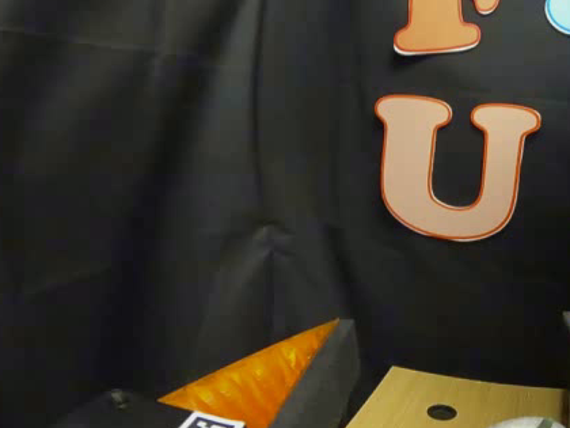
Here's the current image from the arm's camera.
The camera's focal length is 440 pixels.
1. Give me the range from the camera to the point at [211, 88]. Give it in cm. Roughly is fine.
That's 81 cm.
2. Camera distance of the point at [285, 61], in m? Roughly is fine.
0.86 m from the camera.
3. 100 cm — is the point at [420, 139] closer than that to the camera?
Yes.
